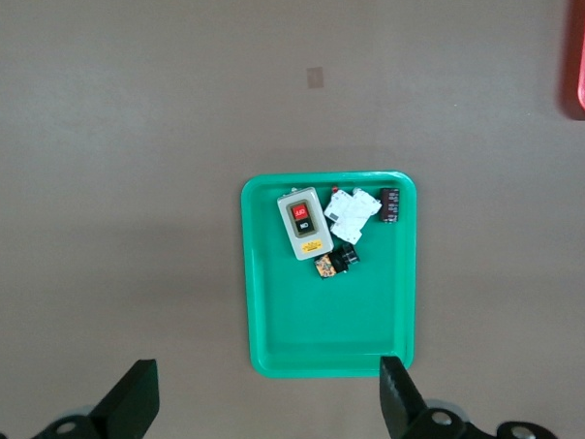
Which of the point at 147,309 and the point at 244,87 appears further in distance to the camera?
the point at 147,309

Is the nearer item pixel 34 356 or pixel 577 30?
pixel 577 30

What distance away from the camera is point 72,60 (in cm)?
57.2

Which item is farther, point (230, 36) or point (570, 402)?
point (570, 402)

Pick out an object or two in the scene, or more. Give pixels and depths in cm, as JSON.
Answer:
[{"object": "green tray", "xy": [272, 344], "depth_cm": 63.3}]

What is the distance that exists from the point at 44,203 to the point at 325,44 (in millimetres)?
514

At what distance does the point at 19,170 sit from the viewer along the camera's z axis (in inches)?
23.74

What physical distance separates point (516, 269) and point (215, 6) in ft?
2.033

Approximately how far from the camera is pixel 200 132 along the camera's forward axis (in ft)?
1.911

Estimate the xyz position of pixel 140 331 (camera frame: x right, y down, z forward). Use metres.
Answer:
(-0.259, 0.193, 0.639)

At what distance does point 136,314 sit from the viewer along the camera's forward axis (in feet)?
2.083

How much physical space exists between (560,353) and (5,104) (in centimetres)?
98.5

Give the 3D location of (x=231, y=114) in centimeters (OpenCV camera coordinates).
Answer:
(-9.3, -16.0, 57.7)

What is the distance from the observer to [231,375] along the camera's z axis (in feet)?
2.120

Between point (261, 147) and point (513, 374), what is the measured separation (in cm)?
56.8

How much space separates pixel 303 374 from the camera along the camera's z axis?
61.0 cm

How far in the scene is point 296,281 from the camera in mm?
613

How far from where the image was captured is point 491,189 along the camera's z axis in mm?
580
